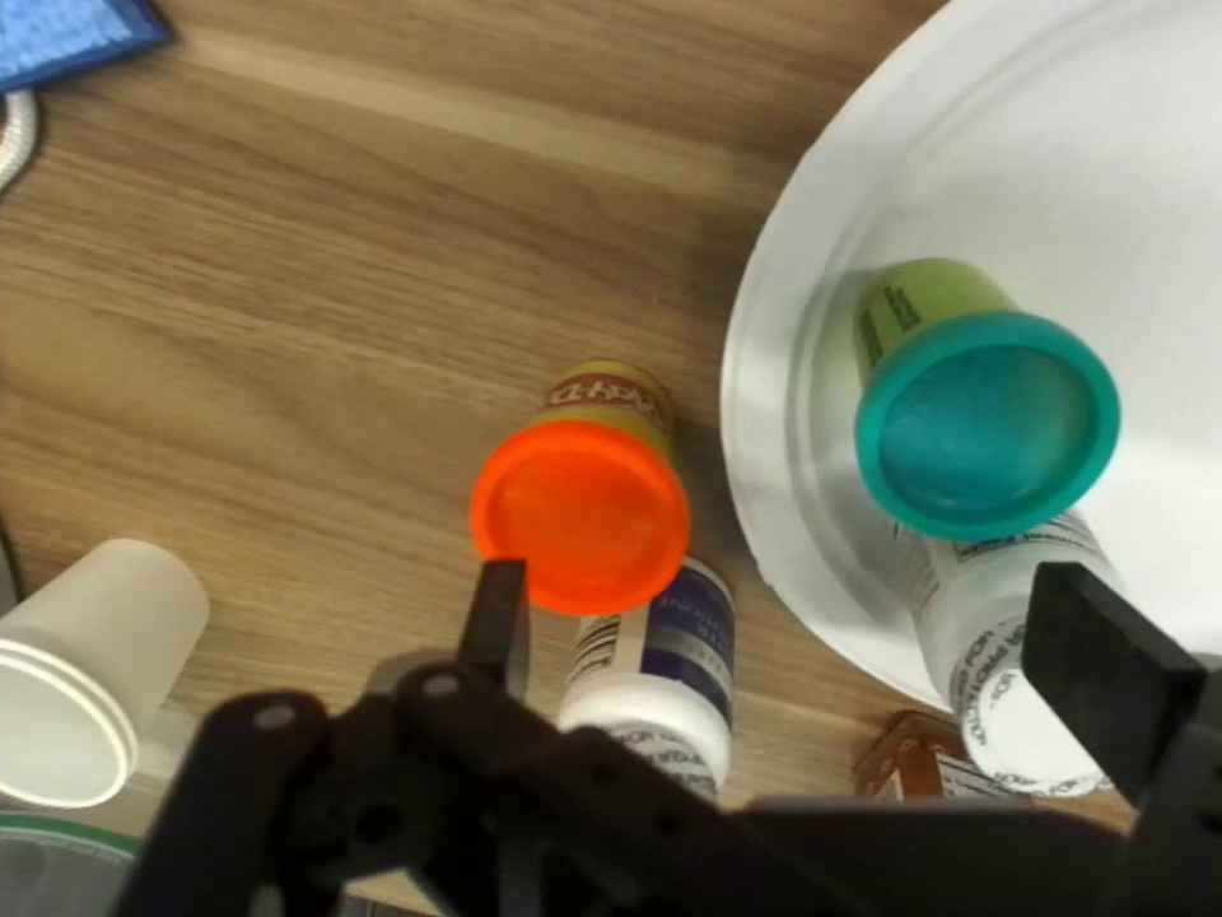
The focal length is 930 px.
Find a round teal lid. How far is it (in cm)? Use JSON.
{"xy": [988, 418], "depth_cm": 18.7}
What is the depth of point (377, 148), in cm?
23.1
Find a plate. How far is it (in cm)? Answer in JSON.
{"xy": [1141, 150], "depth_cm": 20.5}
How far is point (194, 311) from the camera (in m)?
0.262
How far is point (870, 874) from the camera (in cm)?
8.7
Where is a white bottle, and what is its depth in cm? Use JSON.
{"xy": [654, 653], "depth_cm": 24.0}
